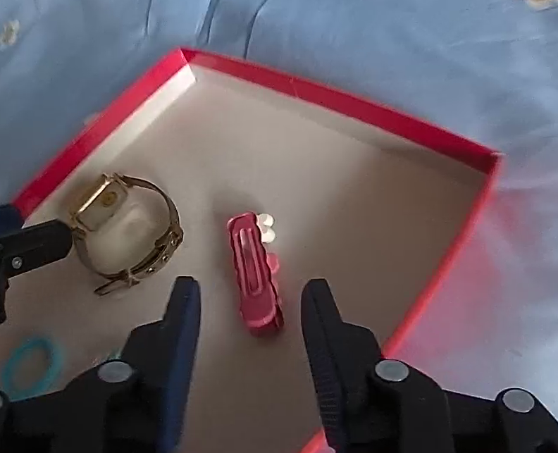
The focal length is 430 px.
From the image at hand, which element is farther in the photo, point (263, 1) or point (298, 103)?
point (263, 1)

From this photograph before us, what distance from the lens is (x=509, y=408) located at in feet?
0.238

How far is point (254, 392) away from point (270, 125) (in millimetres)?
141

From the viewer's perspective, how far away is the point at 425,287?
0.163 m

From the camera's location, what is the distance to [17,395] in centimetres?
18.1

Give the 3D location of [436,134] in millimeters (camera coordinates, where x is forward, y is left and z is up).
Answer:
(174, -68, 38)

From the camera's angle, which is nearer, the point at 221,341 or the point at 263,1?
the point at 221,341

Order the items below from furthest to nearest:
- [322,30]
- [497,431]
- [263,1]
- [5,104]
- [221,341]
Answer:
[5,104] → [263,1] → [322,30] → [221,341] → [497,431]

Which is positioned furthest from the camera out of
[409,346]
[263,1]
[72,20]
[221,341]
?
[72,20]

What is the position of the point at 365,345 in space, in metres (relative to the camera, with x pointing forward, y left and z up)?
(0.096, -0.020, -0.028)

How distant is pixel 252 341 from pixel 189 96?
168mm

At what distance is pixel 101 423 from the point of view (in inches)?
2.53

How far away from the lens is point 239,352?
17.2 cm

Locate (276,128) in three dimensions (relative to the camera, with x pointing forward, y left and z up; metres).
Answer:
(0.231, 0.001, 0.053)

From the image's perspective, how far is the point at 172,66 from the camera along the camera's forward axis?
10.34 inches

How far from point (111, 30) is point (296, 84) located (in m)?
0.265

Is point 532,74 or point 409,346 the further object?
point 532,74

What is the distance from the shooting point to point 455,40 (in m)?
0.214

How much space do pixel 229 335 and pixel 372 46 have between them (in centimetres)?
17.4

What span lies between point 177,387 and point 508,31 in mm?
243

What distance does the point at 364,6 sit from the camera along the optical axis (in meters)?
0.253

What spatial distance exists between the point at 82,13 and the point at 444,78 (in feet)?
1.286

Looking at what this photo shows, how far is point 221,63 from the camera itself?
0.810ft
